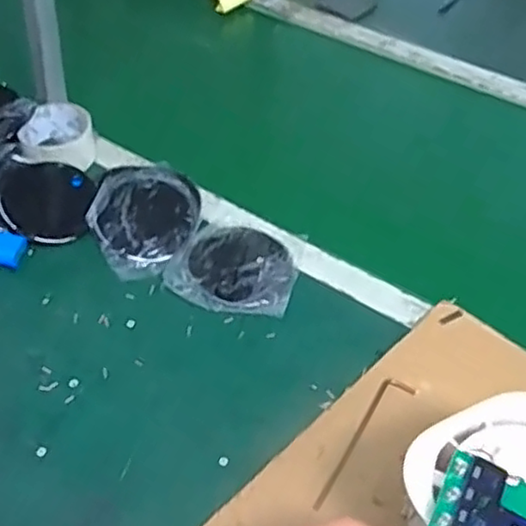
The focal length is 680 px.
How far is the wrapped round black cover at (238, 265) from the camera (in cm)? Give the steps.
Endpoints: (162, 275), (297, 275)
True span ≈ 13.5 cm
Apparent span = 297 - 162 = 135 px
Depth = focal length × true span / apparent span = 680 × 13.5 / 135 = 68.0 cm
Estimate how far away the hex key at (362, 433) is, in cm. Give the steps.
Endpoints: (414, 389), (313, 511)
True span ≈ 12.7 cm
Apparent span = √((414 - 313)² + (511 - 389)²) = 158 px
Depth = focal length × true span / apparent span = 680 × 12.7 / 158 = 54.7 cm
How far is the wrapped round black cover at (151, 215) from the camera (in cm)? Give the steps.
Endpoints: (86, 218), (202, 218)
True span ≈ 12.1 cm
Apparent span = 202 - 86 = 116 px
Depth = focal length × true span / apparent span = 680 × 12.1 / 116 = 70.9 cm
